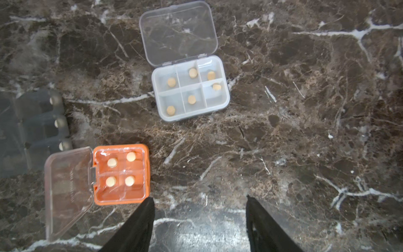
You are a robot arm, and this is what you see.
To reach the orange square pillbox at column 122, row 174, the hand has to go left.
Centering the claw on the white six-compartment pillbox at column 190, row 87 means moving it 1.1 centimetres left and 4.8 centimetres up.
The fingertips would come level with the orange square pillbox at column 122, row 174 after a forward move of 7.5 centimetres.
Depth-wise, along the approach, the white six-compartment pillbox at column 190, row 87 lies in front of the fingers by 12.0 centimetres.
